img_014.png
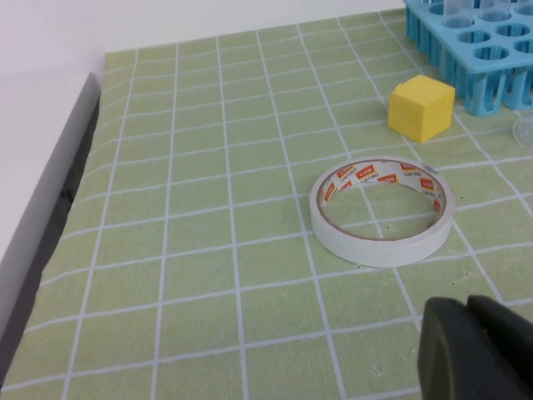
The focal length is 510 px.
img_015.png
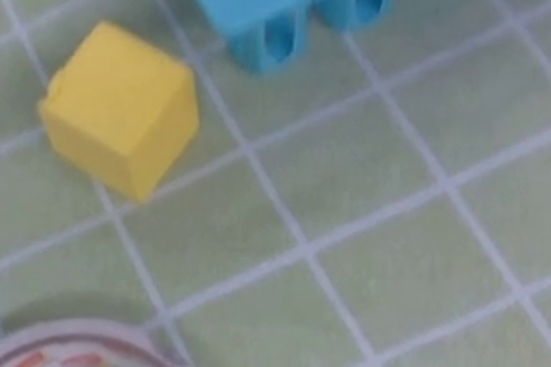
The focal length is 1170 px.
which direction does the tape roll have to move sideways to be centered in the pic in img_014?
left
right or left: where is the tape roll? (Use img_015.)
left
